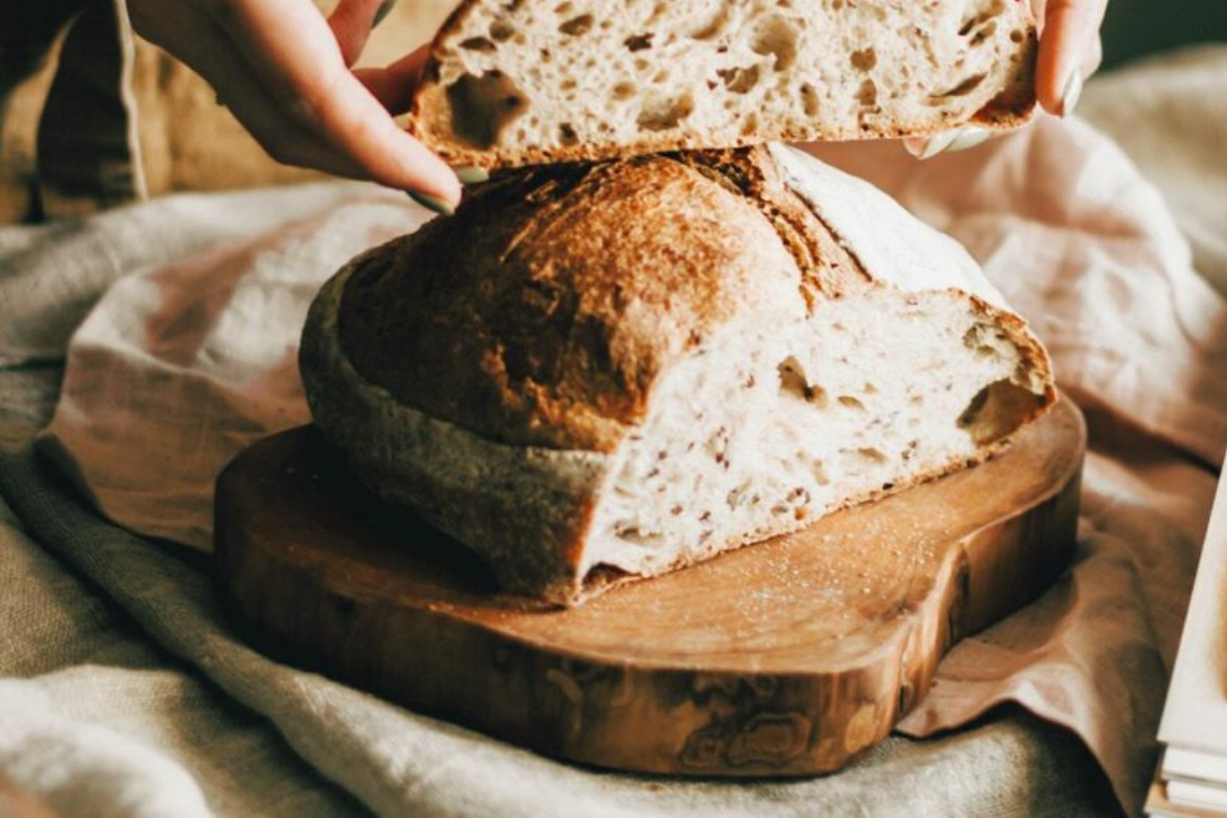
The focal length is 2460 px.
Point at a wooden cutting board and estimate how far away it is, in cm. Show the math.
Location: (668, 635)
Edge pixels: (233, 612), (1071, 557)
Size in the image = √((1071 − 233)² + (612 − 557)²) = 840 px
Real size ≈ 23.7 cm
Distance from the camera = focal length × real size / size in the image = 2460 × 23.7 / 840 = 69.4 cm
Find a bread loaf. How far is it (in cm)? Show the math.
Location: (663, 363)
Edge pixels: (307, 386), (1030, 338)
Size in the image = √((1030 − 307)² + (386 − 338)²) = 725 px
Real size ≈ 21.3 cm
Distance from the camera = focal length × real size / size in the image = 2460 × 21.3 / 725 = 72.3 cm
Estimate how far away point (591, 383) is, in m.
0.687
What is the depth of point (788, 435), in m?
0.746
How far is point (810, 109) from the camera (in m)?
0.733
